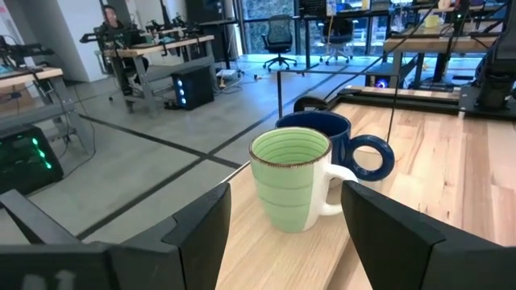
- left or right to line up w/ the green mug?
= right
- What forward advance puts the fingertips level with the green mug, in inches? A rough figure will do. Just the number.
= 5
